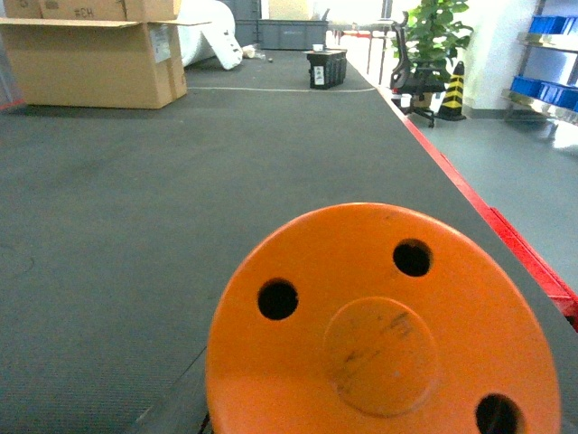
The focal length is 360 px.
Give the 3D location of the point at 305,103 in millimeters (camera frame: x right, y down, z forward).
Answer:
(33, -423, 1254)

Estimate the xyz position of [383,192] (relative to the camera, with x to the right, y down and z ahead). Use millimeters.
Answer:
(162, -62, 674)

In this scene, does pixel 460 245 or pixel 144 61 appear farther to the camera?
pixel 144 61

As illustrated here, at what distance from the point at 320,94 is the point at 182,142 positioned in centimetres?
69.4

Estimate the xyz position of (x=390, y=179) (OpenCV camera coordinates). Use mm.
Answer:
(188, -92, 725)

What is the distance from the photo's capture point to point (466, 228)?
0.56m

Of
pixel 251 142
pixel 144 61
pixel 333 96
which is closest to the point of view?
pixel 251 142

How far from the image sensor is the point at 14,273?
0.45 meters

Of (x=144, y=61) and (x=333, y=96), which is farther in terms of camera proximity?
(x=333, y=96)

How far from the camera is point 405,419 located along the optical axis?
67 millimetres

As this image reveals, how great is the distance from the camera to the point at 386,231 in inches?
3.10

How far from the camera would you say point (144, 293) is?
0.42 meters

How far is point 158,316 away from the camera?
1.282 ft

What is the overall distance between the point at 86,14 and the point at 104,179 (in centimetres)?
67.9

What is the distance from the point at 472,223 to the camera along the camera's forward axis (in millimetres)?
574

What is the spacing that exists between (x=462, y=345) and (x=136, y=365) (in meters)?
0.34

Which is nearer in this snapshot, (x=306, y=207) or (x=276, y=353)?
(x=276, y=353)

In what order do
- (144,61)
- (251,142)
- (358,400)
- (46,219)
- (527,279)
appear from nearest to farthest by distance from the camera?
(358,400) < (527,279) < (46,219) < (251,142) < (144,61)

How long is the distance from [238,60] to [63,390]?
6.328ft

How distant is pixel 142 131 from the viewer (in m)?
0.95

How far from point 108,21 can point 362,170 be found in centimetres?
82.8

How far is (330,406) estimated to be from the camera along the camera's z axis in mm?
69

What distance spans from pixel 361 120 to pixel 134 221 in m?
0.75
